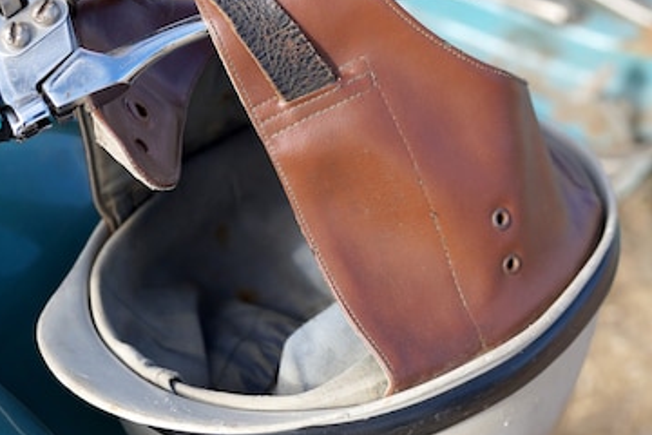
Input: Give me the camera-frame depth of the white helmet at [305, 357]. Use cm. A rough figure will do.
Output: 91
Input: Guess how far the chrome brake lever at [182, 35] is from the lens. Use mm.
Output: 848
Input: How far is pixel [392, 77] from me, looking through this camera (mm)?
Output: 851
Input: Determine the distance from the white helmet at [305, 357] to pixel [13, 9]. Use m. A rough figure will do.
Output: 0.21
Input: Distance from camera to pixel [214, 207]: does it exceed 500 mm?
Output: yep
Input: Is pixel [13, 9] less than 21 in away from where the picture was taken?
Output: nope
